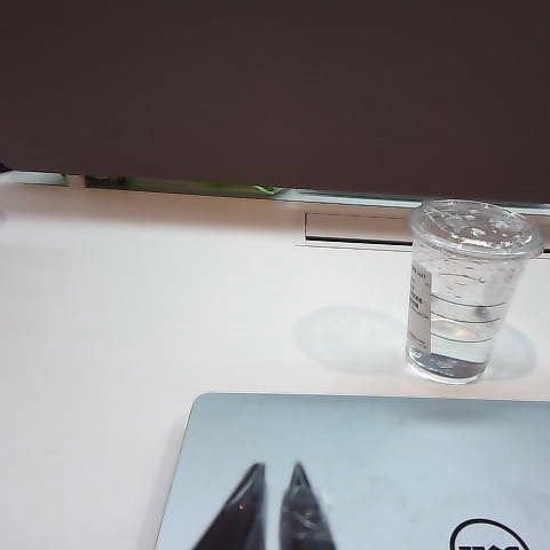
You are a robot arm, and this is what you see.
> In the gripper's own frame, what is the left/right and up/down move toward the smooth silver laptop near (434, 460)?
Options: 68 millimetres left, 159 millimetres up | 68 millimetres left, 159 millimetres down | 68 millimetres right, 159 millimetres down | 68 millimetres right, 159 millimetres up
68 millimetres right, 159 millimetres down
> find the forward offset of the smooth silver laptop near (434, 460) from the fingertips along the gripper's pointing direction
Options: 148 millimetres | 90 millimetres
148 millimetres
